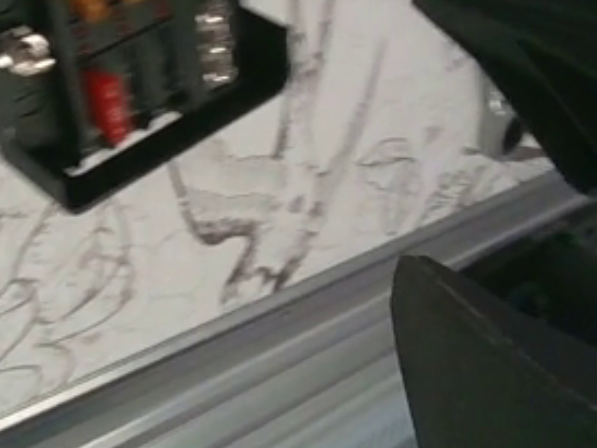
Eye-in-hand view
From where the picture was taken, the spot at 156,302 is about thirteen inches away.
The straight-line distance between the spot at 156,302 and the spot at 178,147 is four inches.
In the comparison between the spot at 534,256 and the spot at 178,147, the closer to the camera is the spot at 178,147.
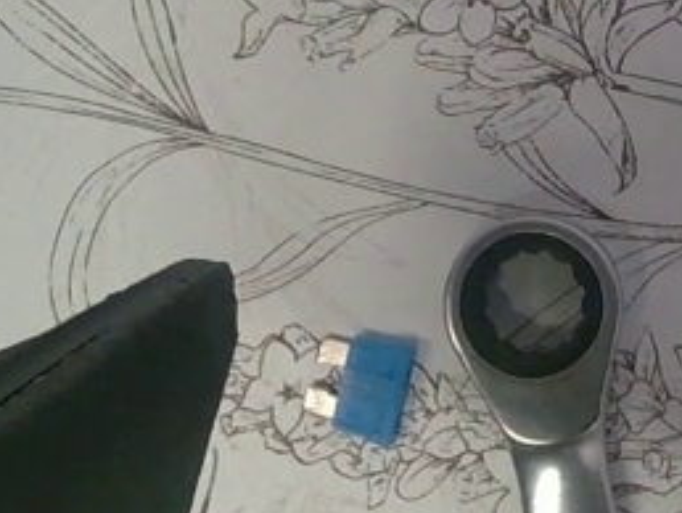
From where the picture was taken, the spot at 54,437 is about four inches away.
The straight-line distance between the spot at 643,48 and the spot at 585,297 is two inches.
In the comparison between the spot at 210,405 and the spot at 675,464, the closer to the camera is the spot at 210,405.
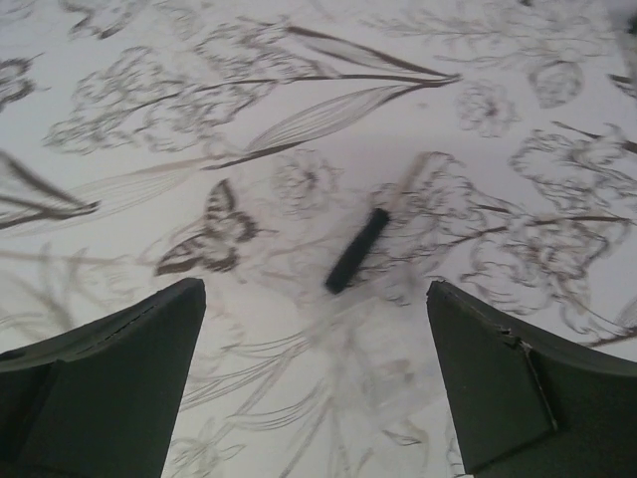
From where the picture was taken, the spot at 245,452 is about nine inches away.
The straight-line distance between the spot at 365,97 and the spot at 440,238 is six inches.
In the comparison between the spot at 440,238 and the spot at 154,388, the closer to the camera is the spot at 154,388.
